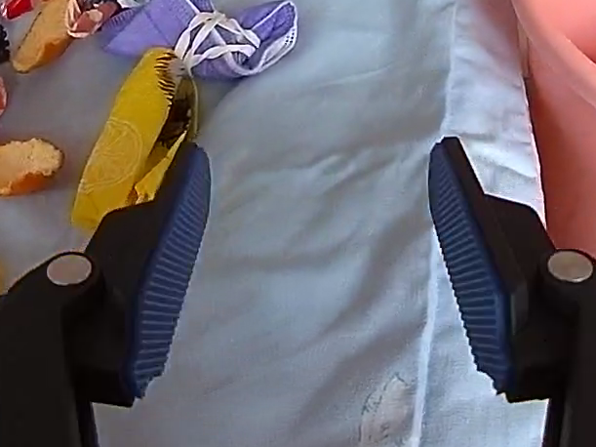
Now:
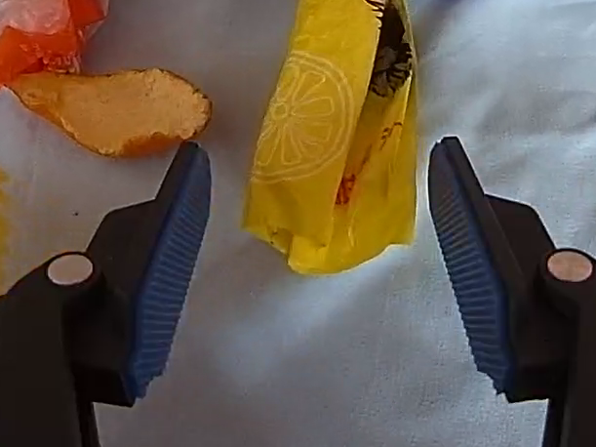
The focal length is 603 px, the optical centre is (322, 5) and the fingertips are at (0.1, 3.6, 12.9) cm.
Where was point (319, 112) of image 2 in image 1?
[120, 152]
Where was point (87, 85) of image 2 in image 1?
out of view
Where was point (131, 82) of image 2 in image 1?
[18, 147]
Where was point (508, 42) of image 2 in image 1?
[263, 114]
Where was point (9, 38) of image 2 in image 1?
out of view
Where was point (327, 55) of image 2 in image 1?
[129, 119]
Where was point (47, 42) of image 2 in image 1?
out of view
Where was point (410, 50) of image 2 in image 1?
[191, 120]
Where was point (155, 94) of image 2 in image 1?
[32, 153]
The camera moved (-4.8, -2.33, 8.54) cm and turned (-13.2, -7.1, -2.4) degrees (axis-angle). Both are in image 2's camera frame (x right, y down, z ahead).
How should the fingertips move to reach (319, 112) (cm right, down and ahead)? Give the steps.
In image 1: (120, 152)
Lens distortion: too large to triangulate
Depth by eye ≈ 13.8 cm
Right of the camera = (x - centre x) · depth / focal length = (319 - 322) · 13.8 / 603 = -0.1 cm
Down from the camera = (y - centre y) · depth / focal length = (112 - 5) · 13.8 / 603 = 2.4 cm
From the fingertips = (right, down, depth) - fingertips = (-0.1, 2.4, 13.8) - (0.1, 3.6, 12.9) = (-0.2, -1.2, 0.9) cm
Between the fingers? maybe
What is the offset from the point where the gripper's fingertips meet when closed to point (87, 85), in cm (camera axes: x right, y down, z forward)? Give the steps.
In image 1: out of view, so can't triangulate
Depth by eye ≈ 18.0 cm
Right of the camera ≈ -7.5 cm
Down from the camera ≈ 2.5 cm
From the fingertips = (right, down, depth) - fingertips = (-7.5, 2.5, 18.0) - (0.1, 3.6, 12.9) = (-7.6, -1.1, 5.1) cm
Between the fingers? no
